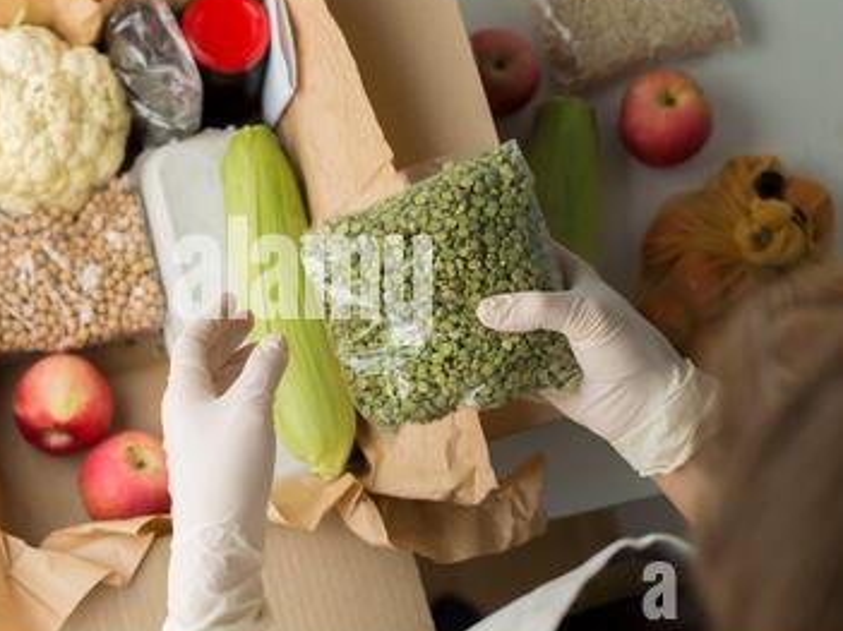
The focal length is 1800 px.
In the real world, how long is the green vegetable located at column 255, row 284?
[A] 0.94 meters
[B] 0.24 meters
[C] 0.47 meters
[B]
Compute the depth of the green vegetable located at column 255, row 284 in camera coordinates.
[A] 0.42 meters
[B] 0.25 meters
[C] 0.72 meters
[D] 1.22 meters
[D]
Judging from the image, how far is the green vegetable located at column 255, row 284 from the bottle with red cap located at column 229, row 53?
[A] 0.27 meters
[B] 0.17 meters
[B]
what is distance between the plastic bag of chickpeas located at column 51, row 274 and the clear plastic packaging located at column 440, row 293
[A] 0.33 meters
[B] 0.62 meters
[A]
